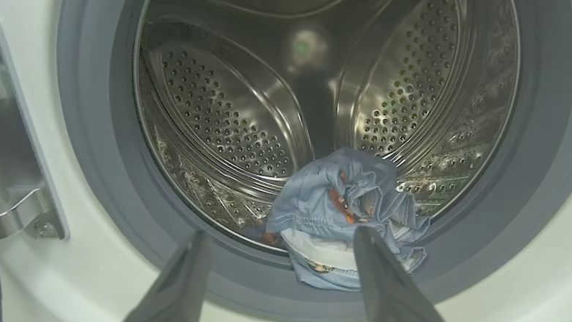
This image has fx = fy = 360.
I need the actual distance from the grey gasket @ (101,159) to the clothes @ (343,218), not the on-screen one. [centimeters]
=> 20.2 cm
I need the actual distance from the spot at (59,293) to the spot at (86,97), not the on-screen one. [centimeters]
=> 15.8 cm
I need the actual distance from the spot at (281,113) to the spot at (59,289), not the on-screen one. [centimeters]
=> 40.1 cm
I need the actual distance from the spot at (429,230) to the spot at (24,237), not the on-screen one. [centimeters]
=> 31.7 cm
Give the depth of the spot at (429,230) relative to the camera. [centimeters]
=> 31.2 cm
